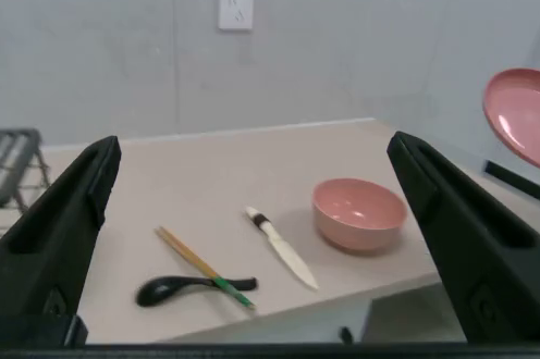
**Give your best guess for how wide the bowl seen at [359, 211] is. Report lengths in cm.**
Close to 14.4 cm.

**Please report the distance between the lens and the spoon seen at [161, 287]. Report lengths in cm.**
Looks like 46.7 cm.

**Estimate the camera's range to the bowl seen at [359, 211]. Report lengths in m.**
Its depth is about 0.631 m.

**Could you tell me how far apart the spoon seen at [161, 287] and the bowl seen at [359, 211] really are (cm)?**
The distance is about 36.6 cm.

